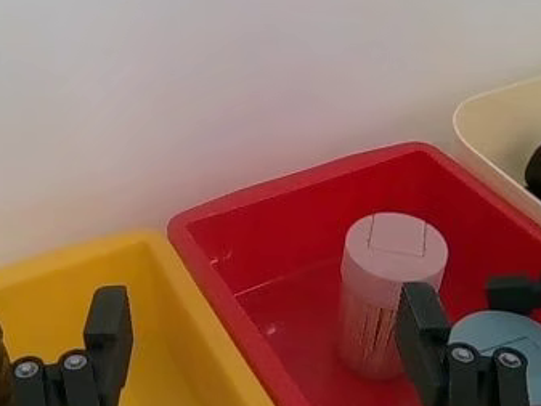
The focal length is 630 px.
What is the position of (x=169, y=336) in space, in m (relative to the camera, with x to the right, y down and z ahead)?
(-0.058, 0.076, 0.354)

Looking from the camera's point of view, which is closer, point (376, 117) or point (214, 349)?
point (214, 349)

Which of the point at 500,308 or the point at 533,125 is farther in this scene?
the point at 533,125

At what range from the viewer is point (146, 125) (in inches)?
14.27

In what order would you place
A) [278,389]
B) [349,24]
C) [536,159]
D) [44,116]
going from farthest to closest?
[536,159] > [349,24] > [44,116] > [278,389]

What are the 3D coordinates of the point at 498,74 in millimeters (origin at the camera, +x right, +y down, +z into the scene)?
(179, -101, 508)

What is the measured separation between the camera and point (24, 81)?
0.312m

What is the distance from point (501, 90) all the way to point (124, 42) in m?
0.292

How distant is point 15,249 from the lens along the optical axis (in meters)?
0.353

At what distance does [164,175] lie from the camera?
38.5 centimetres

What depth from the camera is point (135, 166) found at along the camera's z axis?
0.370m

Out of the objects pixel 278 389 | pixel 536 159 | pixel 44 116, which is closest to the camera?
pixel 278 389

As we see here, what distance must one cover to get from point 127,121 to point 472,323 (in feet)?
0.689

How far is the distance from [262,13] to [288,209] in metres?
0.116

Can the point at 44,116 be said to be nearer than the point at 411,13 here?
Yes

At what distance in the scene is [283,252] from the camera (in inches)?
16.11

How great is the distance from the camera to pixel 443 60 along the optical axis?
18.44 inches

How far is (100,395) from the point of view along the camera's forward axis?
144 millimetres

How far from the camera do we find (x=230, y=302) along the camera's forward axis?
0.315 metres

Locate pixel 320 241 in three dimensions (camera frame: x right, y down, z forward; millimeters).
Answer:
(33, 26, 422)

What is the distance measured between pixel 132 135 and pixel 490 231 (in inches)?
8.64

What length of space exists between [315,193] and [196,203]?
0.076 metres
